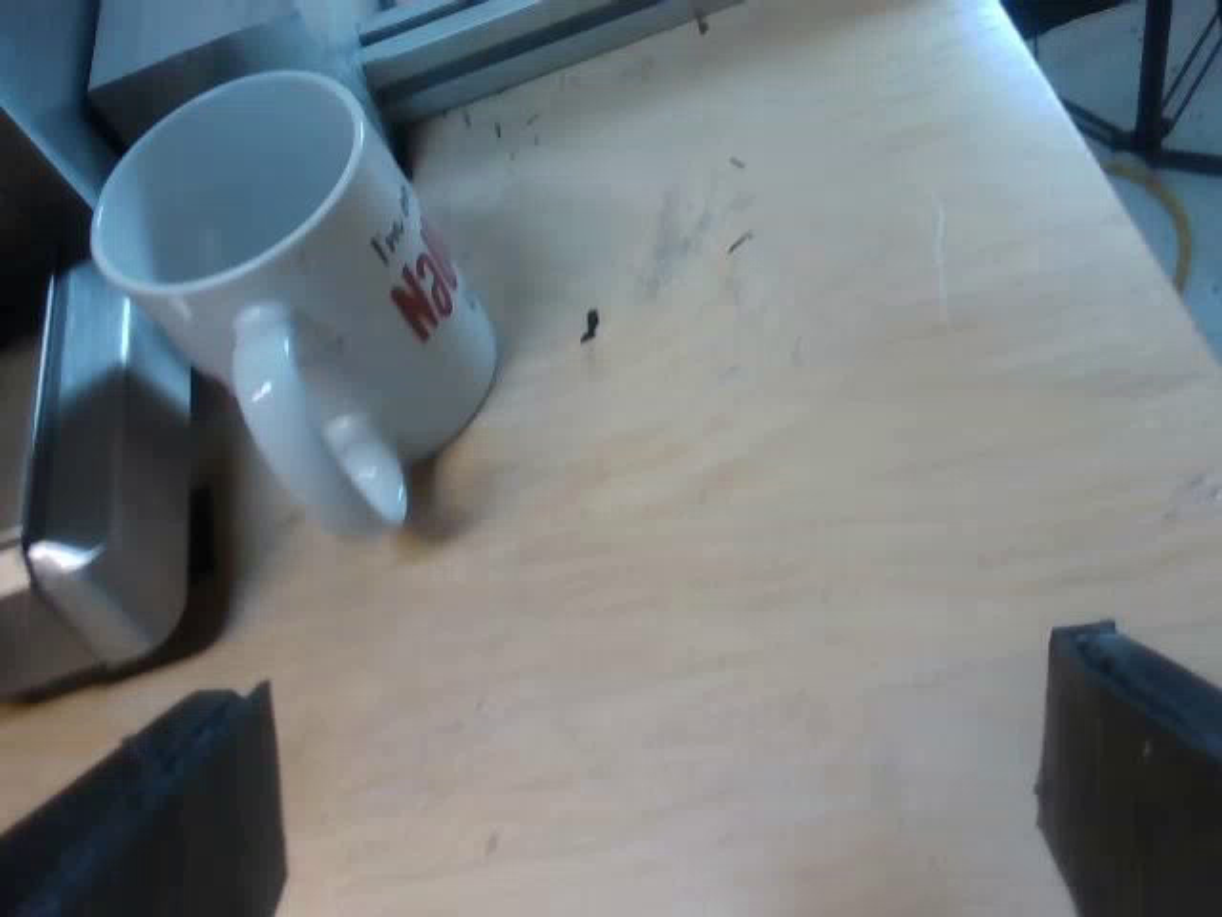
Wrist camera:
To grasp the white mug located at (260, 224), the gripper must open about 74 millimeters.
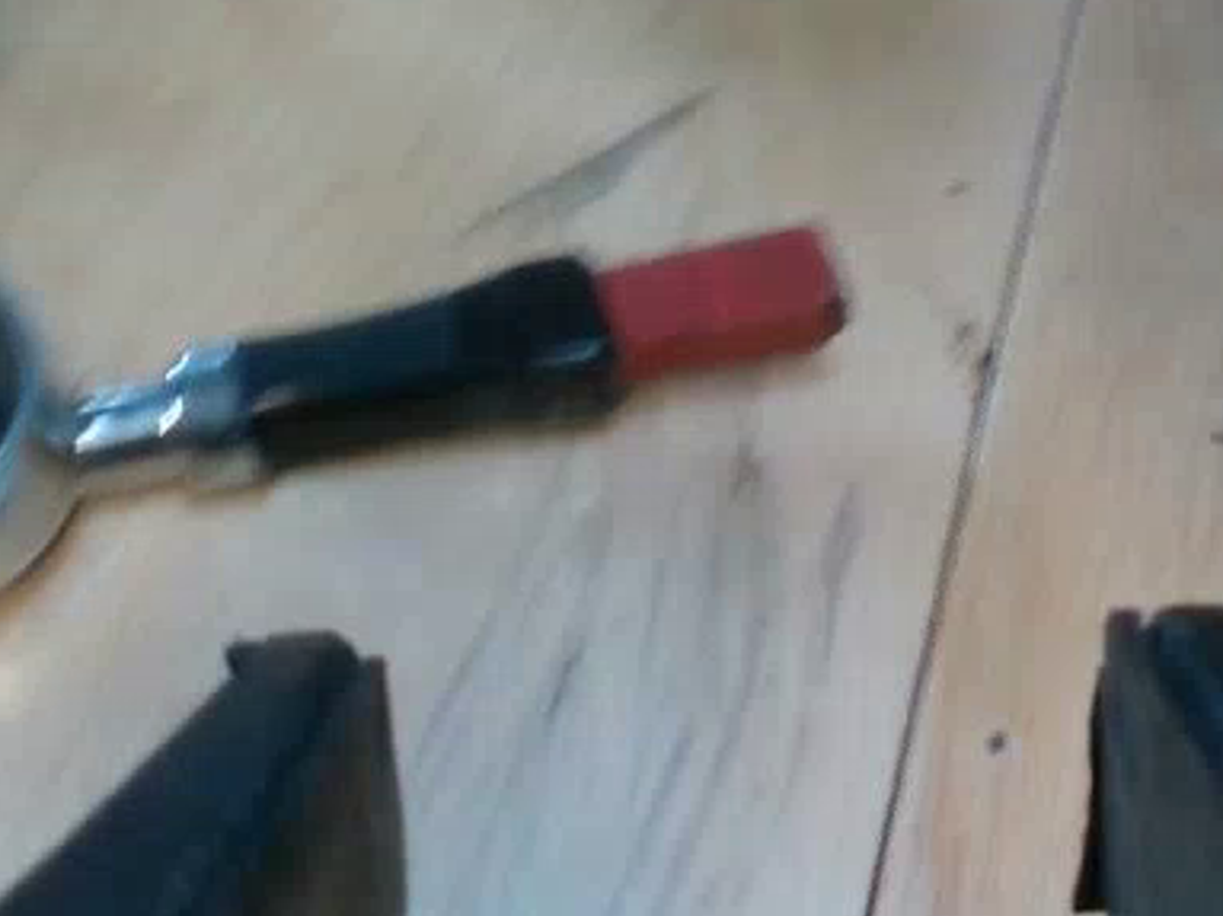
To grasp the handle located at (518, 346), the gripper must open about 26 millimeters.
